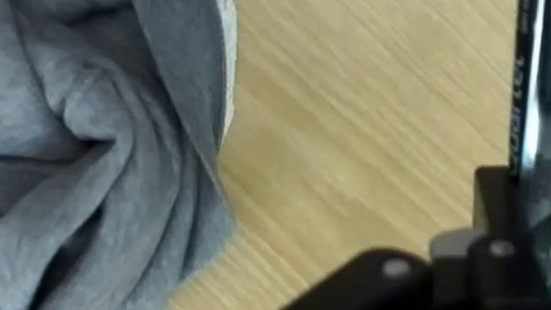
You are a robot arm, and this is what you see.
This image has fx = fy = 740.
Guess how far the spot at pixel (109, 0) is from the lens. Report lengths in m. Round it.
About 0.35 m
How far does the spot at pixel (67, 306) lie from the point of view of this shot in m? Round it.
About 0.31 m
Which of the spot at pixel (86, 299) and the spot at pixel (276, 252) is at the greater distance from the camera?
The spot at pixel (276, 252)
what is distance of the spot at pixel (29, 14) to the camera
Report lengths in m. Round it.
About 0.34 m
